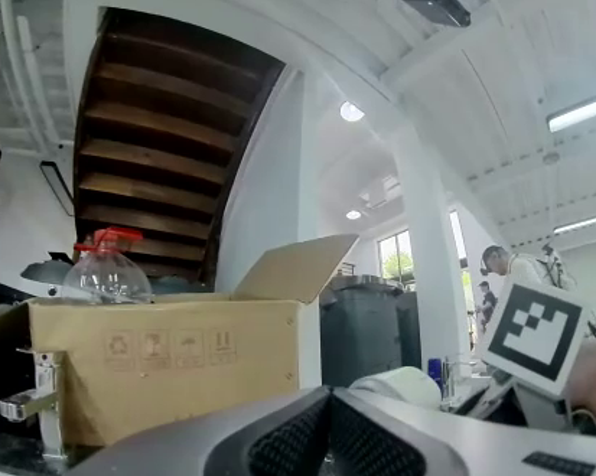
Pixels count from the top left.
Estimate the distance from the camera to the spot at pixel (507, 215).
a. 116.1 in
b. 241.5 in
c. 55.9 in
a. 116.1 in
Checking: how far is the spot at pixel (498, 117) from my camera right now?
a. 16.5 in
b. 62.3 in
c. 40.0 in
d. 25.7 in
b. 62.3 in
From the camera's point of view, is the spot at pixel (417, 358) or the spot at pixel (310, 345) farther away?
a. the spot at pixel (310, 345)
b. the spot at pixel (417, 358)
b. the spot at pixel (417, 358)
